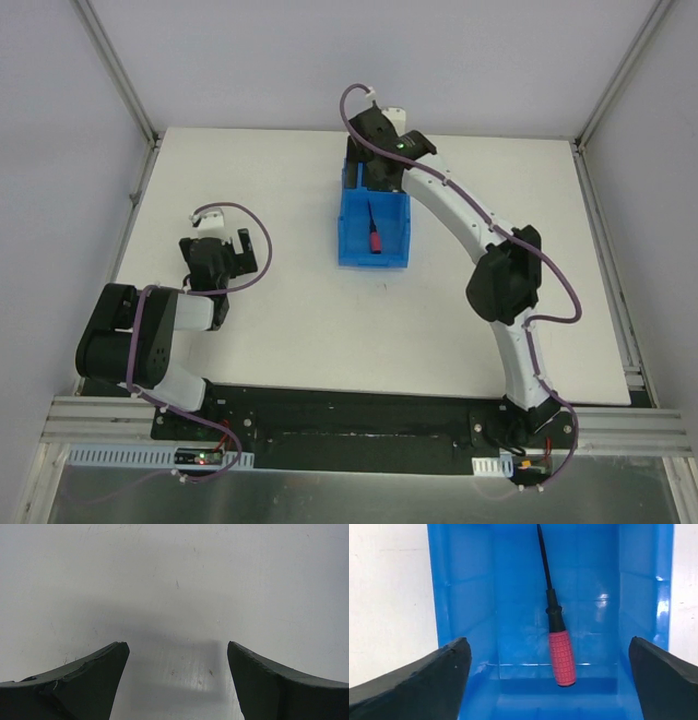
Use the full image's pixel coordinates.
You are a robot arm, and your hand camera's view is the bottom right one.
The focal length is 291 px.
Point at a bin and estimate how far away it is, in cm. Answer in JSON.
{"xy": [462, 571], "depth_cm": 20.7}
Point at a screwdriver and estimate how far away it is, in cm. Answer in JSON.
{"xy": [555, 616], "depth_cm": 27.9}
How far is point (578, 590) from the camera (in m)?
0.289
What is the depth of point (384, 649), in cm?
30.7
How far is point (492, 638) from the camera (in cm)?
28.2
